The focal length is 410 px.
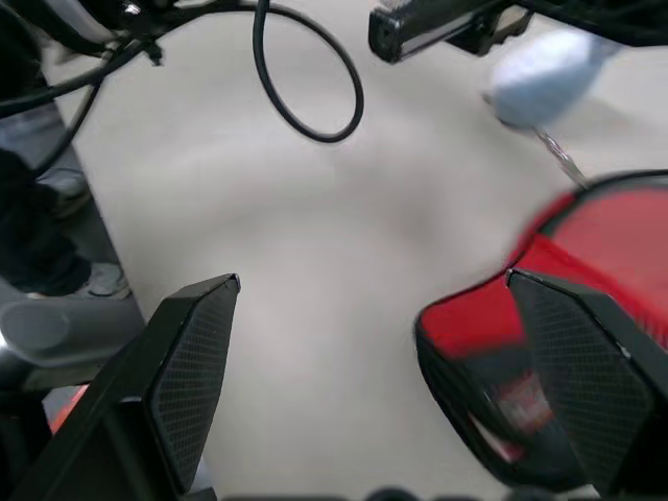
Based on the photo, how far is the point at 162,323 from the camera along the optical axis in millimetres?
74

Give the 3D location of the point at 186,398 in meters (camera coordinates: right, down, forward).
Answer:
(-0.024, 0.025, 0.070)

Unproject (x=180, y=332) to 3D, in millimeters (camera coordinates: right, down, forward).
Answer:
(-25, 14, 70)

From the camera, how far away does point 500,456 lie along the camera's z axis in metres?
0.209

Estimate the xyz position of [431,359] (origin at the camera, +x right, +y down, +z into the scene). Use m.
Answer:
(0.057, 0.060, 0.228)

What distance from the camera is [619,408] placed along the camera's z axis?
0.065m

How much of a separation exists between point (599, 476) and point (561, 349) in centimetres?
2.3

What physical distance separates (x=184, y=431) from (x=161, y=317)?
0.067 ft

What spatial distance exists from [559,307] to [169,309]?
77 mm

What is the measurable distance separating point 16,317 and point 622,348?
0.437 meters

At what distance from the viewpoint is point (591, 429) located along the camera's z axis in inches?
2.82

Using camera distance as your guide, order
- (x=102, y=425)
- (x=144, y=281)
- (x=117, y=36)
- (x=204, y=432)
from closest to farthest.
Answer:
(x=102, y=425) → (x=204, y=432) → (x=117, y=36) → (x=144, y=281)

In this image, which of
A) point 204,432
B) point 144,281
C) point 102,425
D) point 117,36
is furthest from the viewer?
point 144,281

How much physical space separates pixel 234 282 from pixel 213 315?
0.065 ft

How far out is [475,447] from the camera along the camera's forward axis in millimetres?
216

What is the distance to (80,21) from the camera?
0.196 metres

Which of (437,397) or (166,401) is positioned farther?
(437,397)

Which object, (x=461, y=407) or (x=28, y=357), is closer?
(x=461, y=407)

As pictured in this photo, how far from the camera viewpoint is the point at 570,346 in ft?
0.259

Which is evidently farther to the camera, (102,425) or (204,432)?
(204,432)

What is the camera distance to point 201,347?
78 mm

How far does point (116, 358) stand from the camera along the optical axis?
6.7cm
